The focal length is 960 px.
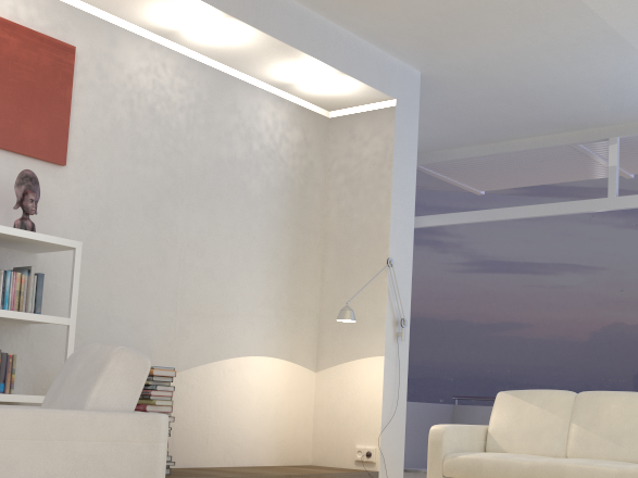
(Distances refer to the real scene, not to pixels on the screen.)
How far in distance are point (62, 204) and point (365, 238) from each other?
8.85ft

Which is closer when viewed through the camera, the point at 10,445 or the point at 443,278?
the point at 10,445

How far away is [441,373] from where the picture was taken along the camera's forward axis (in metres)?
14.1

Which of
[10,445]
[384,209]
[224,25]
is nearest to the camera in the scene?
[10,445]

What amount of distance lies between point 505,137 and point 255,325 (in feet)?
13.0

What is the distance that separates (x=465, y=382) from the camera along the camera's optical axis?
46.0 feet

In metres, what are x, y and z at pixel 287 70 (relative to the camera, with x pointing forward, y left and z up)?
(7.61, 0.24, 1.30)

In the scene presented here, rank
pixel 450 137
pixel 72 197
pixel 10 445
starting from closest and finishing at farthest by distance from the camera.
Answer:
pixel 10 445, pixel 72 197, pixel 450 137

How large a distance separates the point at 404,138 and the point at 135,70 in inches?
94.9

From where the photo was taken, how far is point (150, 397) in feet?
20.4

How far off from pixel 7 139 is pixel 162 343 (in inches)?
70.2

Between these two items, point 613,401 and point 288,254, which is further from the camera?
point 288,254

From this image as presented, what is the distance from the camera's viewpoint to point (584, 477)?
5901mm

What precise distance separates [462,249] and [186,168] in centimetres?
786

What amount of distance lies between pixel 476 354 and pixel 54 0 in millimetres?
9264

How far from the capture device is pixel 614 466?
585 cm

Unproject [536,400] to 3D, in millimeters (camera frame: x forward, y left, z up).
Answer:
(6918, -1588, -1177)

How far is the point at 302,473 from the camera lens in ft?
22.8

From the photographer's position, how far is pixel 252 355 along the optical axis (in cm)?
758

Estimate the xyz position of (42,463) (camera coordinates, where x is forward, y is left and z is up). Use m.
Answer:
(3.50, 1.00, -0.82)

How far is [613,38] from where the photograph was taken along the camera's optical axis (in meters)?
7.46

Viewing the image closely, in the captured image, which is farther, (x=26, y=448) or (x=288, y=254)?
(x=288, y=254)

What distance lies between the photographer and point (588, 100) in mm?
8884
